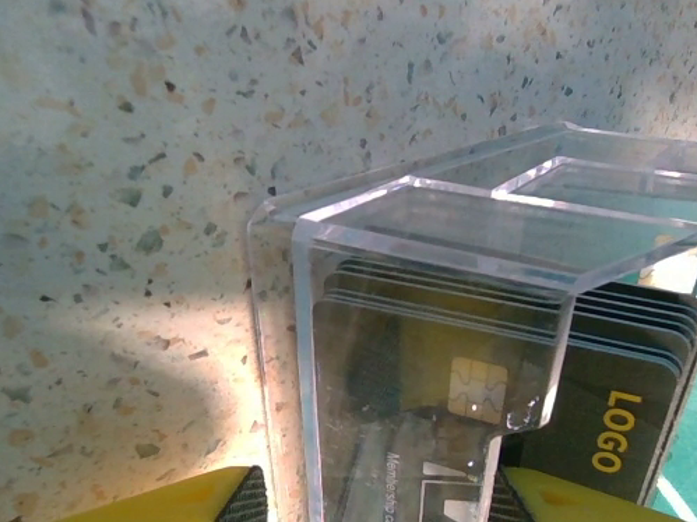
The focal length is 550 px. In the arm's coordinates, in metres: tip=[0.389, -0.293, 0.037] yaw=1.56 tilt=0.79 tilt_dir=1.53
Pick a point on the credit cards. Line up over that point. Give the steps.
Credit cards: at (618, 422)
Going straight down, the gripper lands at: (361, 485)
Gap right in the image ≈ 0.018 m
Gap up in the image ≈ 0.023 m
Image right, in the arm's axes = (cos(yaw), sin(yaw)) = (cos(1.56), sin(1.56)) = (0.011, 1.000)
Image up, in the arm's axes = (-sin(yaw), cos(yaw)) = (-1.000, 0.011)
Move = gap right · image right + gap up · image up = 0.018 · (0.011, 1.000) + 0.023 · (-1.000, 0.011) = (-0.023, 0.018) m
Goal = tip + move = (0.389, -0.293) + (-0.023, 0.018) = (0.366, -0.275) m
Distance to move = √((-0.023)² + 0.018²) = 0.029 m
Lined up to begin with (within 0.02 m)? 0.029 ≥ 0.02, so no
